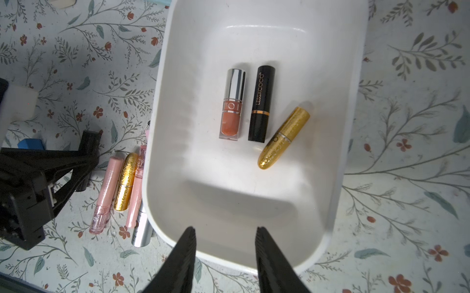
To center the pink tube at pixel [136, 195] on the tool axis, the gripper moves 12.4 centimeters left and 6.9 centimeters down.
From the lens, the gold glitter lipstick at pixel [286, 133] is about 18.0 centimeters away.
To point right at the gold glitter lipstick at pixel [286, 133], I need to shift 6.2 centimeters right and 1.6 centimeters up.
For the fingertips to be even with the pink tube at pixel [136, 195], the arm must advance 10.4 centimeters.
